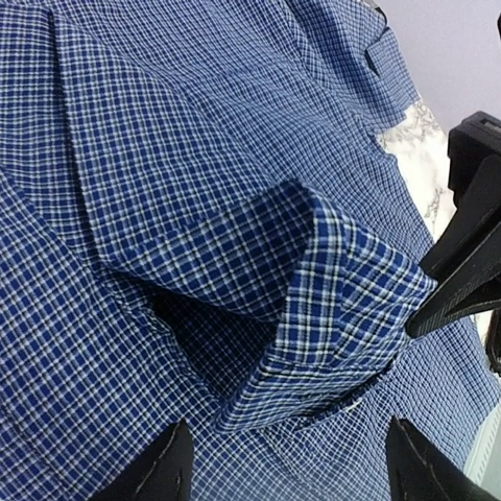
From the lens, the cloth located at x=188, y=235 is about 5 in away.
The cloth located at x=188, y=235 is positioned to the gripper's left.
